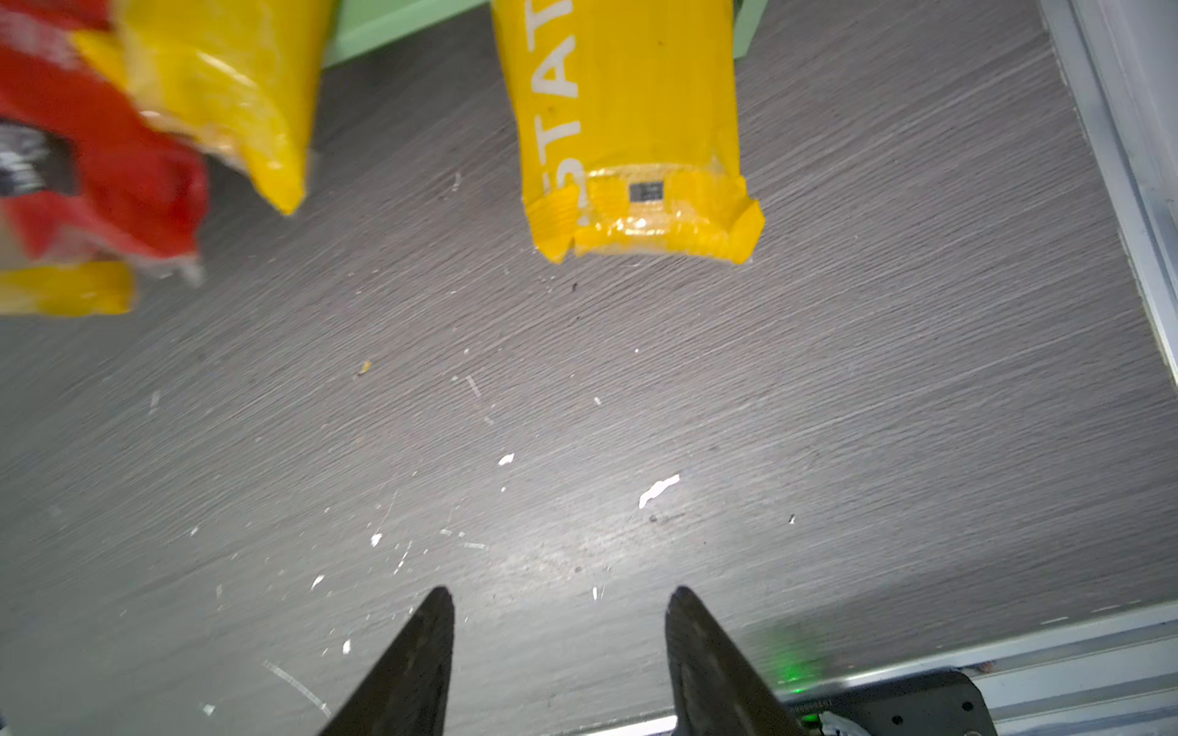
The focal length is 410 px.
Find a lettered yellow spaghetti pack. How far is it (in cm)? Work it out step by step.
Location: (631, 127)
Edges: (519, 146), (736, 114)
Size in pixels = √((736 − 519)² + (146 − 114)²) = 219 px
Actual size ≈ 6.3 cm
Depth = focal length × actual size / size in pixels = 410 × 6.3 / 219 = 11.8 cm
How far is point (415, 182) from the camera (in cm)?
29.6
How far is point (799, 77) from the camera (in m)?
0.241
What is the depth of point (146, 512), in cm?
39.1
